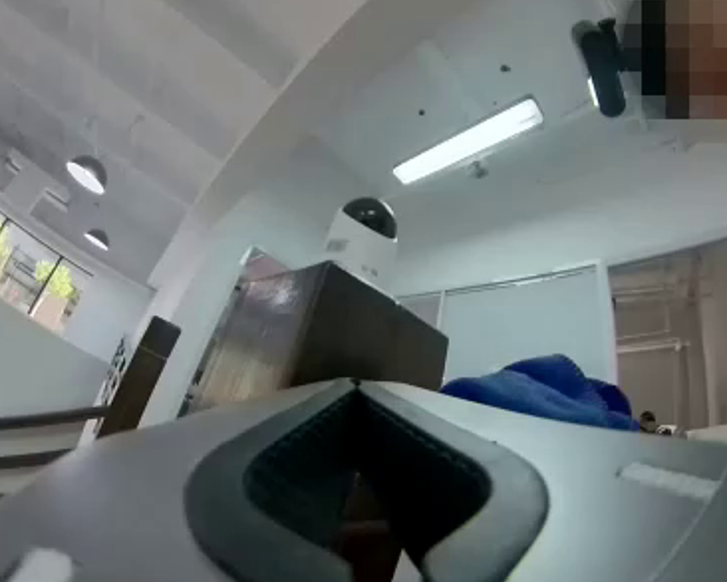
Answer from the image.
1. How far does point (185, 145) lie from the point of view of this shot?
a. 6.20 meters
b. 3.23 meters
b. 3.23 meters
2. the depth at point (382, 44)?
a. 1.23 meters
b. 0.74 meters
b. 0.74 meters
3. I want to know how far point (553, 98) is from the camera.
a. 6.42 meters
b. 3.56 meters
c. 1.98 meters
c. 1.98 meters
